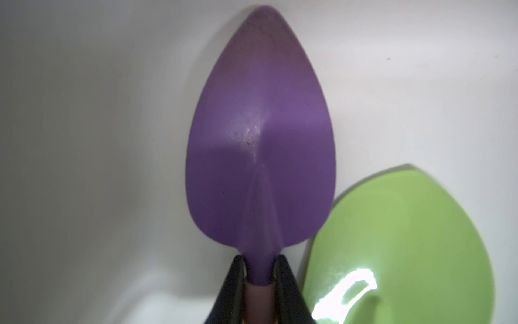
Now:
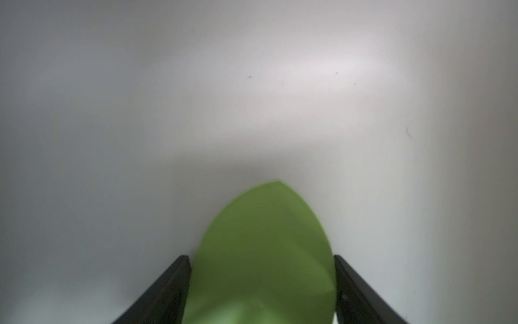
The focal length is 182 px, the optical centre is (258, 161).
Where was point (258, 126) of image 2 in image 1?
[441, 68]
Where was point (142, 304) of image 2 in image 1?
on the gripper
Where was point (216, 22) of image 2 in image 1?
out of view
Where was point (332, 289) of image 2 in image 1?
moved
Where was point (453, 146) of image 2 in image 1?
out of view
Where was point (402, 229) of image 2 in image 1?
out of view
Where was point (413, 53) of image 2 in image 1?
out of view
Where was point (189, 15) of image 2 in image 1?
out of view
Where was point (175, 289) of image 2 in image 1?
on the gripper
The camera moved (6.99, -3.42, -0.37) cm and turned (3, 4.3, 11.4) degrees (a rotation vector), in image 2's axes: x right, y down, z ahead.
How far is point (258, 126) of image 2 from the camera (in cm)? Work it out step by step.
Match in image 1: (441, 68)
Lens distortion: small, but non-square pixels can throw off triangulation
Depth ≈ 9.7 cm
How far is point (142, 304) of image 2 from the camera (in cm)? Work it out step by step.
Match in image 1: it moves with the camera, so can't triangulate
Depth ≈ 6.3 cm
